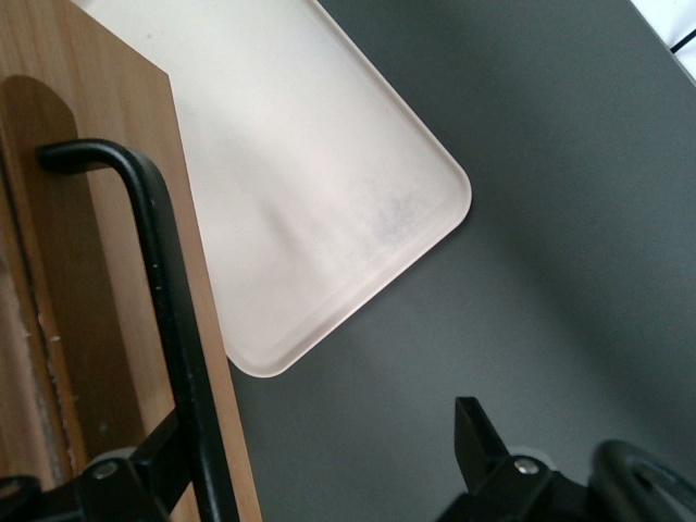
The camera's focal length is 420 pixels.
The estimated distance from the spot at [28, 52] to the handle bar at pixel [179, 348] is 10.6cm.
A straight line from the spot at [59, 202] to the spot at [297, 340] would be 27.4cm long.
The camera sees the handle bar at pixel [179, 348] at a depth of 11.8cm.
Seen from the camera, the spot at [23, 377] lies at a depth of 11.4cm.
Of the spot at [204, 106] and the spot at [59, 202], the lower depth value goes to the spot at [59, 202].
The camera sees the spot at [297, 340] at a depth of 38.6cm.
